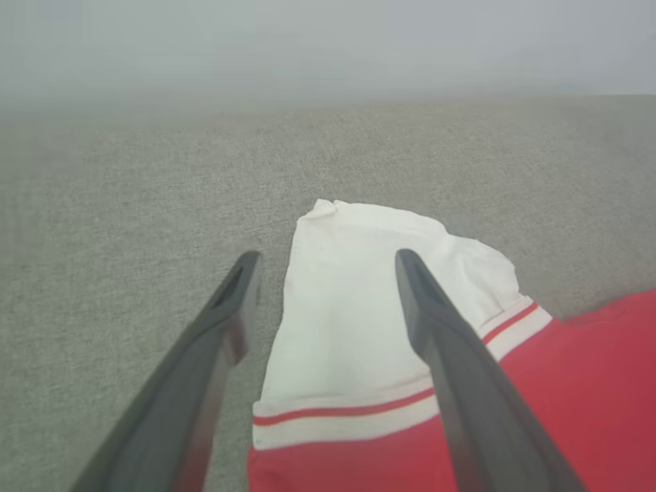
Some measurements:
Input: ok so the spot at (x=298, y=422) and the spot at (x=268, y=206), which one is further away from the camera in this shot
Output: the spot at (x=268, y=206)
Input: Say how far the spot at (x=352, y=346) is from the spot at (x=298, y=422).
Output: about 4.5 centimeters
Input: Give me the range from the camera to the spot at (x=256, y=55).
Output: about 37.7 centimeters
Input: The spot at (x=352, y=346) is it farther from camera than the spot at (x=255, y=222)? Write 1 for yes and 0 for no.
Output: 0
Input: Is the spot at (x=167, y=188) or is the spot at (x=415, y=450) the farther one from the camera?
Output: the spot at (x=167, y=188)
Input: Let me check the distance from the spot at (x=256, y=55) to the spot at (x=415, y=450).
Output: about 40.2 centimeters
